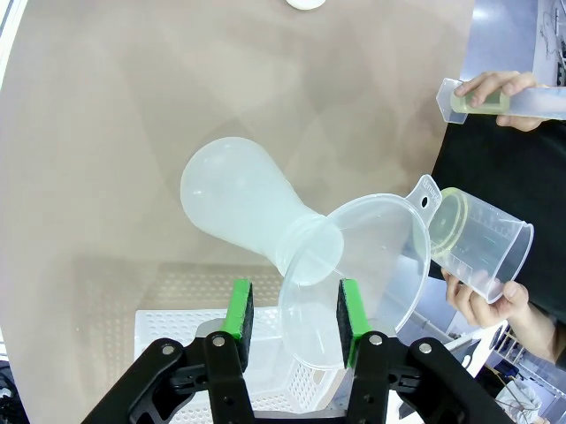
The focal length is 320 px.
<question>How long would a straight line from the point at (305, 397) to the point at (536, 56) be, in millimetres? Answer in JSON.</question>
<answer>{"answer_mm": 3771}</answer>
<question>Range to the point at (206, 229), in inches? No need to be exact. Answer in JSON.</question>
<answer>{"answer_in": 13}</answer>
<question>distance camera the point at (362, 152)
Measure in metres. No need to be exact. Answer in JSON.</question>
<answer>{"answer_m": 0.41}</answer>
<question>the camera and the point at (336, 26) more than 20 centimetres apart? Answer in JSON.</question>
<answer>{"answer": true}</answer>
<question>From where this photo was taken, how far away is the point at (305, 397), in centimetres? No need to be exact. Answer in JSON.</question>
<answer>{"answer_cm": 47}</answer>
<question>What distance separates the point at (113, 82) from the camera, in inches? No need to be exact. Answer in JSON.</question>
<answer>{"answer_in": 10}</answer>
